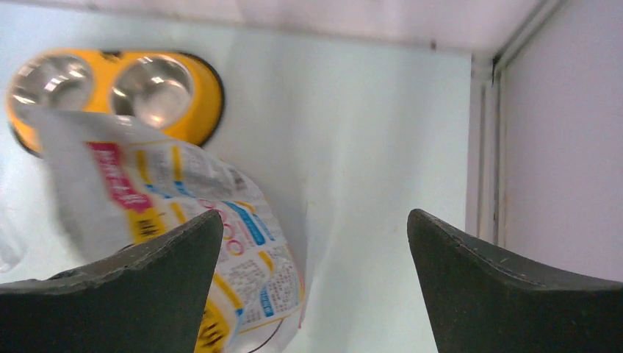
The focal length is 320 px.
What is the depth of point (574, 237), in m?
0.37
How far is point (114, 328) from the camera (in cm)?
7.1
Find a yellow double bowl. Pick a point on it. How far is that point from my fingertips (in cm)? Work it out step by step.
Where the fingertips would meet: pixel (312, 215), depth ≈ 14.9 cm
Yellow double bowl: pixel (156, 86), depth ≈ 55.1 cm
Ahead = object depth - fingertip depth = 55.1 - 14.9 = 40.2 cm
Right of the fingertips ≈ -27.5 cm
Down from the fingertips ≈ -17.7 cm
Distance = √(ahead² + right² + down²) = √(40.2² + (-27.5)² + (-17.7)²) = 51.8 cm
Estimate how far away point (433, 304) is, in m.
0.12
